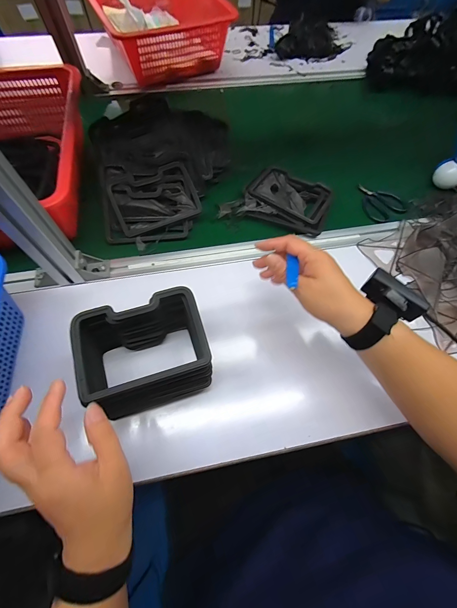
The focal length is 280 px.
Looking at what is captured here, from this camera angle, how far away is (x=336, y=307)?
0.302 meters

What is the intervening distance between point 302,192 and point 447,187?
11.96 inches

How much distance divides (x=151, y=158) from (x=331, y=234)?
0.362 metres

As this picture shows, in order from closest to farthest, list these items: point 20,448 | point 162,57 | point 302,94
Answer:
1. point 20,448
2. point 162,57
3. point 302,94

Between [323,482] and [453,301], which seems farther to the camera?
[453,301]

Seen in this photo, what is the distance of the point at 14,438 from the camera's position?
22.0 cm

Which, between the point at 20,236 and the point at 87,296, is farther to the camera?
the point at 87,296

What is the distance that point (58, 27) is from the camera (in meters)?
0.567

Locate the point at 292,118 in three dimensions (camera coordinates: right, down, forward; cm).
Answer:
(25.6, -73.8, 109.4)

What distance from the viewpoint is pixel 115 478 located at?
24.1 cm

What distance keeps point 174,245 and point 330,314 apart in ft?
1.022

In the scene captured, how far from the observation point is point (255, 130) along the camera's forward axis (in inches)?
44.99

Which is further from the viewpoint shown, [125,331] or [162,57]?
[162,57]

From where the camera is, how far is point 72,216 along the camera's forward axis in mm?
486

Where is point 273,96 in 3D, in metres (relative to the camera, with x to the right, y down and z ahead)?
(0.180, -0.824, 1.093)

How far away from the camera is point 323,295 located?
305 millimetres

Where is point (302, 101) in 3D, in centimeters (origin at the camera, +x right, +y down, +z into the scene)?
(27.6, -75.3, 102.1)

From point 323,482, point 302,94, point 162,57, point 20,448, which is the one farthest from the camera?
point 302,94

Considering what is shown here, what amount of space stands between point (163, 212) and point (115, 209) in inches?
3.31

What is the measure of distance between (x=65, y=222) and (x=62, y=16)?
0.465 meters

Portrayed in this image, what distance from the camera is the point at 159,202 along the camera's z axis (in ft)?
1.687

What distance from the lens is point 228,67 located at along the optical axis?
2.487ft

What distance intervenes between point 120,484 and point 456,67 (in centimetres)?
118.1
